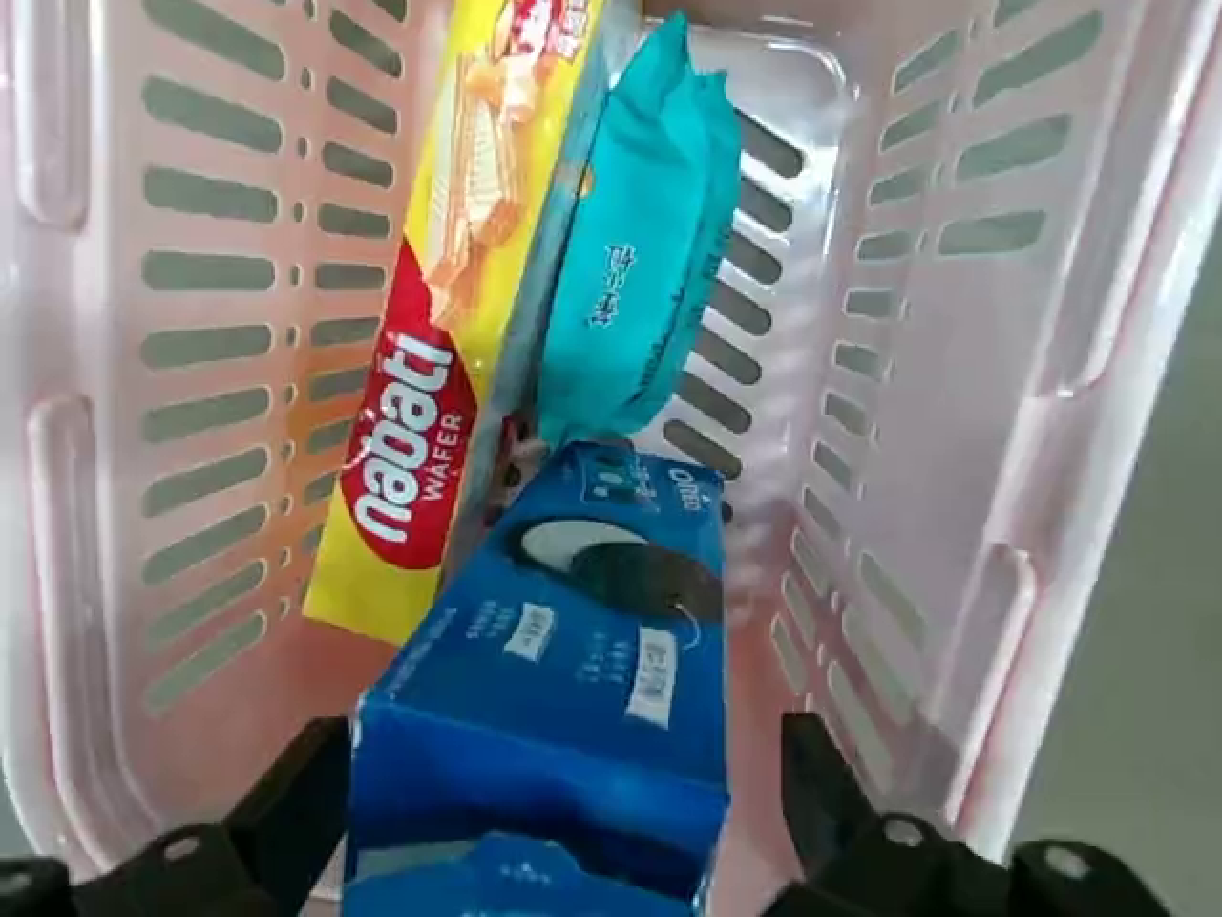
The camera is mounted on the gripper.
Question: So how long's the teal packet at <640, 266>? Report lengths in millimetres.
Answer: 110mm.

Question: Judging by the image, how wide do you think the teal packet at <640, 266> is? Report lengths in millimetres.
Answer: 49mm.

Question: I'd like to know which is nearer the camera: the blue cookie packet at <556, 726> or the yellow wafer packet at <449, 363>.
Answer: The blue cookie packet.

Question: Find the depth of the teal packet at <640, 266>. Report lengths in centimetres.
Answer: 21.7cm.

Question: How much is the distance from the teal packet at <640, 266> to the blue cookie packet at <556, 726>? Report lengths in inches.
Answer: 5.6in.

